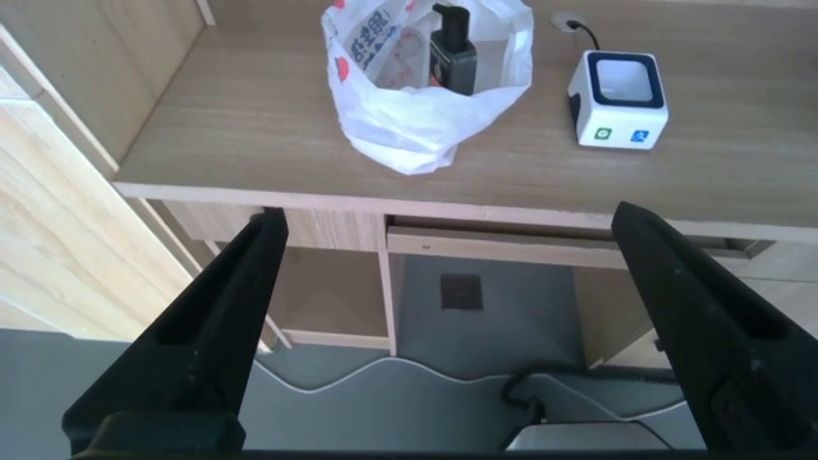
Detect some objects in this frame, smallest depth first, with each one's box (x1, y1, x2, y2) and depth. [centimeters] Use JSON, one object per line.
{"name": "black pump bottle", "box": [429, 4, 477, 96], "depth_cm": 47.8}
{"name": "white cube device", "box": [569, 51, 668, 150], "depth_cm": 50.0}
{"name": "white plastic bag", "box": [322, 0, 534, 175], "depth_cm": 58.1}
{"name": "black cable", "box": [498, 365, 547, 451], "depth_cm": 102.0}

